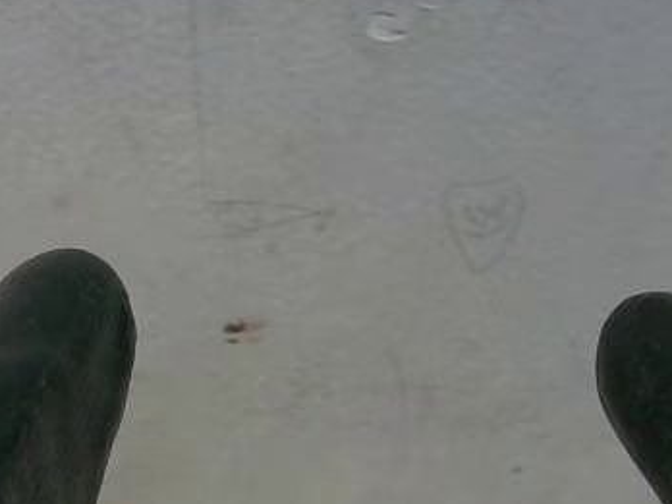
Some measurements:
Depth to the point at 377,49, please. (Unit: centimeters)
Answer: Looks like 25.2 cm.
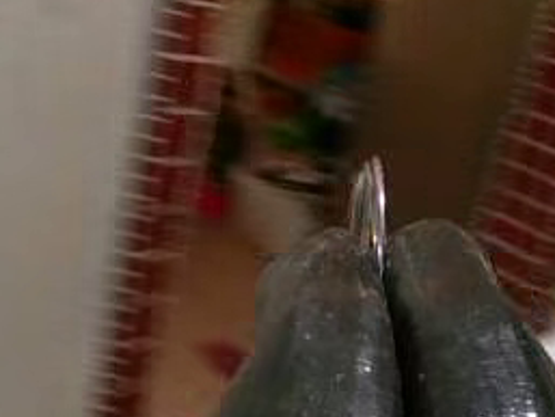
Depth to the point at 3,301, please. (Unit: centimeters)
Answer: Looks like 84.8 cm.
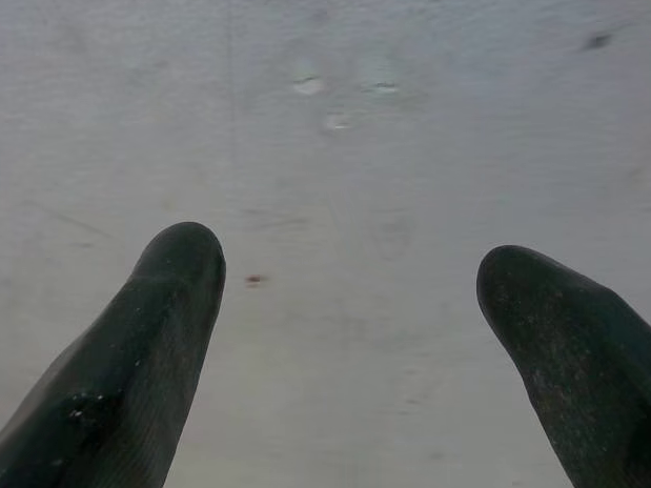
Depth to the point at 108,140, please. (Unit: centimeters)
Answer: Looks like 25.4 cm.
